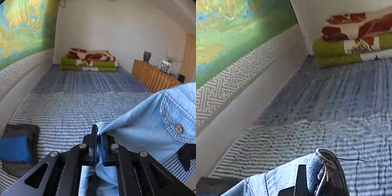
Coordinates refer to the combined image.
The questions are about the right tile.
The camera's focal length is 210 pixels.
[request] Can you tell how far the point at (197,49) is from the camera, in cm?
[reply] 88.4
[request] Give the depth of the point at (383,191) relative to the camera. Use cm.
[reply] 46.4
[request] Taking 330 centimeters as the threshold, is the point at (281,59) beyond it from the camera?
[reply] No
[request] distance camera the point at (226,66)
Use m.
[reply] 1.032
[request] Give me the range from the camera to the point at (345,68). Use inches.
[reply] 53.5
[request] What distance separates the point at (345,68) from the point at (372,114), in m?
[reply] 0.634
